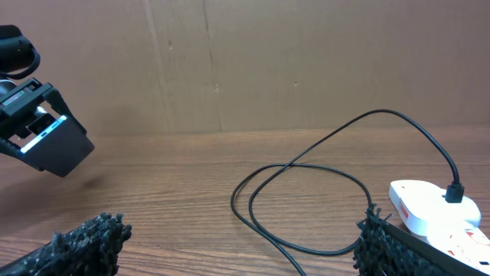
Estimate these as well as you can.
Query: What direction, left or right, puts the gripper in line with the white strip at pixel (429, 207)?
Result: Right.
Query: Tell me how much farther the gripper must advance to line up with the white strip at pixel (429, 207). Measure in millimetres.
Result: 148 mm.
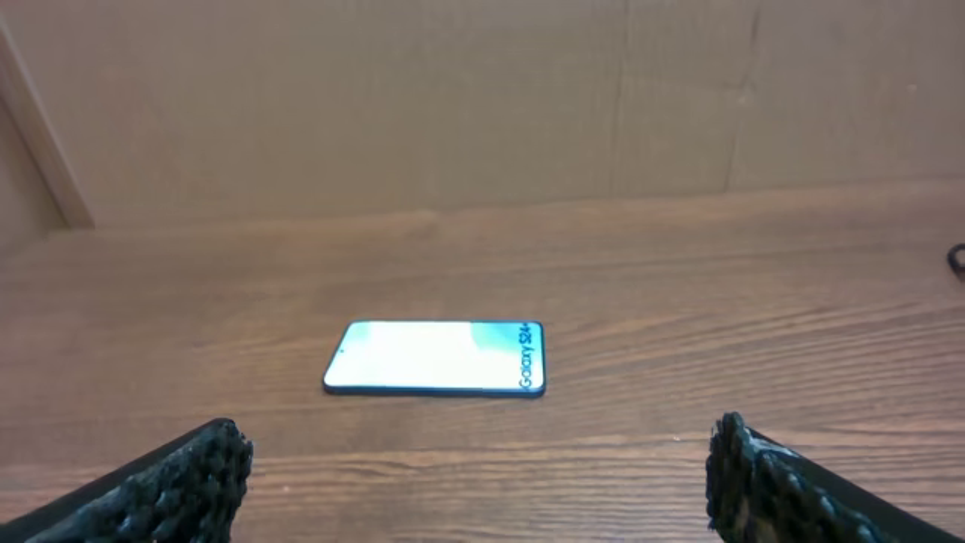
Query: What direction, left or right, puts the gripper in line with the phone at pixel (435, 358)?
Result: Left.
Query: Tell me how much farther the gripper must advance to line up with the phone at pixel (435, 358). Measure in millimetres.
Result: 230 mm.
